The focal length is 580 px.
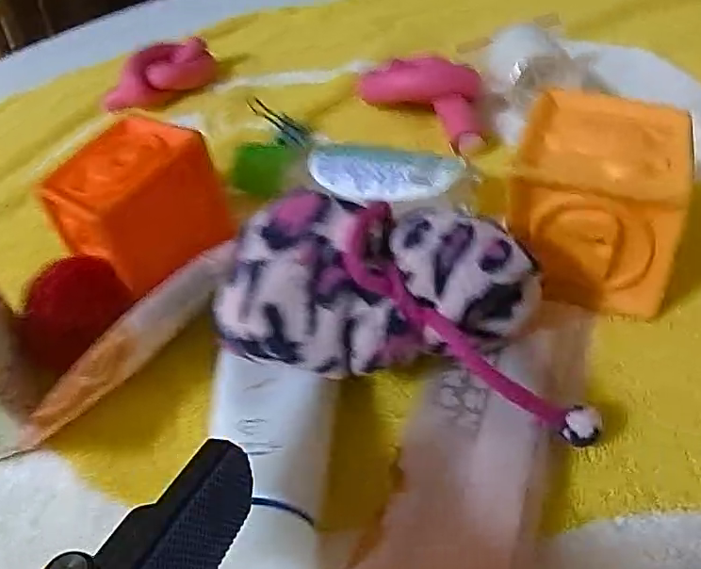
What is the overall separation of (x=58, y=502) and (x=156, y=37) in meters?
0.389

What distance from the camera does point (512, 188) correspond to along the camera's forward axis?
163 mm

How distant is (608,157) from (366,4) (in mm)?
301

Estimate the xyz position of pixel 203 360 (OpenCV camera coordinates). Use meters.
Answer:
(-0.051, 0.025, 0.193)

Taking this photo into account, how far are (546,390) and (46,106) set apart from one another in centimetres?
39.4

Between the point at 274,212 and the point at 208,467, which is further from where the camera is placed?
the point at 274,212

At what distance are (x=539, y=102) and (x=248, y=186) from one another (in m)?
0.129

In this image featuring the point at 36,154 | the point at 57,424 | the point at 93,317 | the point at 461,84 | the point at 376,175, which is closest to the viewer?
the point at 57,424

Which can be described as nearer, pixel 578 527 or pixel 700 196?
pixel 578 527

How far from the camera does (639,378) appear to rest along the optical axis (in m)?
0.159

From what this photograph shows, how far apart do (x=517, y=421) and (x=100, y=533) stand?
13.0cm

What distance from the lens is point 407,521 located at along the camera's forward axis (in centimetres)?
13.4

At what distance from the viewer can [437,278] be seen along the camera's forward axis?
0.145 metres

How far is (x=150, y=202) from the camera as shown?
0.191 meters

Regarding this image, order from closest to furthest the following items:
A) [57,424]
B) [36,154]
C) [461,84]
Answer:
[57,424]
[461,84]
[36,154]

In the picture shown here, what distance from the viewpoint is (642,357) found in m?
0.164

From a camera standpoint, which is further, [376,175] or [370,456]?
[376,175]

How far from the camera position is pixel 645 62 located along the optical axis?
0.292 m

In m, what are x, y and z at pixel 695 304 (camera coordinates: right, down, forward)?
(0.117, 0.007, 0.172)

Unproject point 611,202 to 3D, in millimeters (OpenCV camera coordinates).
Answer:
(74, -24, 152)

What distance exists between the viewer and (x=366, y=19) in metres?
0.376

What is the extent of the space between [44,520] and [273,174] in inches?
6.28

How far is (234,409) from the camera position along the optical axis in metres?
0.157
